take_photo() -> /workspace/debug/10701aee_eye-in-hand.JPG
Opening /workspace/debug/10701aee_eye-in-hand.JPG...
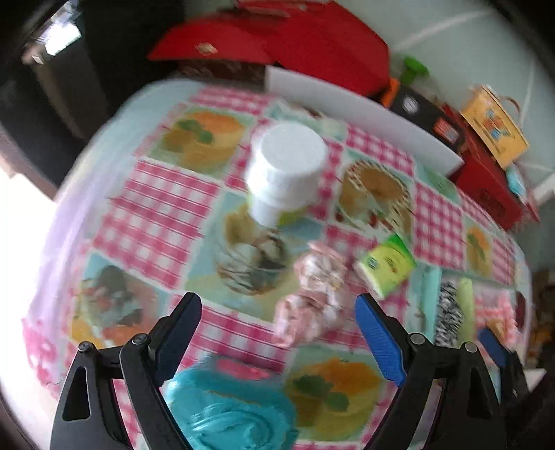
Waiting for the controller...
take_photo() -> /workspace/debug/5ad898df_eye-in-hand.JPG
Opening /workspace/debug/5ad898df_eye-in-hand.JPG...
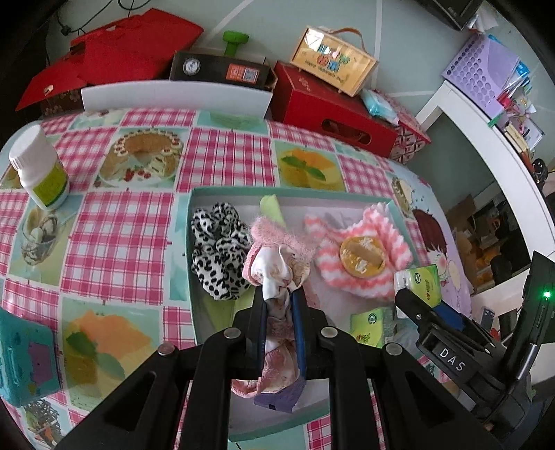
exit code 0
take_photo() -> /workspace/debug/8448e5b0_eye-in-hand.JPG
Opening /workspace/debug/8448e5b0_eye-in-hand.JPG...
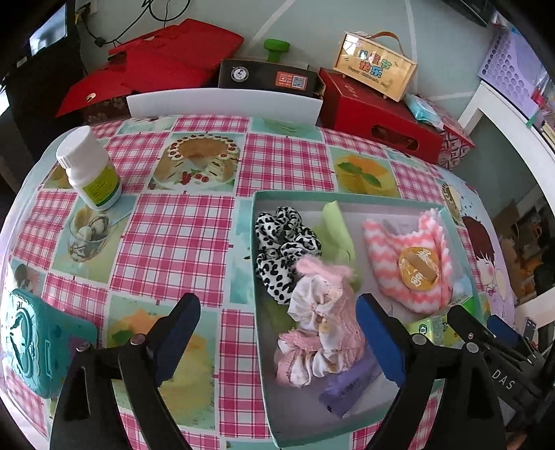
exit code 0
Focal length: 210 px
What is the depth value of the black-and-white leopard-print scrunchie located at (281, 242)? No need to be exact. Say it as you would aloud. One hundred eighty-seven millimetres.
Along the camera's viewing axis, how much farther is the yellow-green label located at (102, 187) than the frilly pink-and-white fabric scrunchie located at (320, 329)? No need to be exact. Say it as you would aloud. Forty-eight millimetres.
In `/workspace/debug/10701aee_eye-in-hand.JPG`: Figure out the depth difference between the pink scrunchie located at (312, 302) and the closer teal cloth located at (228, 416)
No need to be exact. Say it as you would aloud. Ninety-four millimetres.
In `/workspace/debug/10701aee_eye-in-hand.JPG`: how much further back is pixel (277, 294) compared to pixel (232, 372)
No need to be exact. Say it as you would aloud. Seventy-five millimetres.
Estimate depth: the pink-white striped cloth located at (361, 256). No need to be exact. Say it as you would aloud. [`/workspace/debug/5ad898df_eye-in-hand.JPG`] Two hundred eleven millimetres.
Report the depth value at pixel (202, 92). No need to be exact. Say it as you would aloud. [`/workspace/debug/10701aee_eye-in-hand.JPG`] Two hundred seventy millimetres.
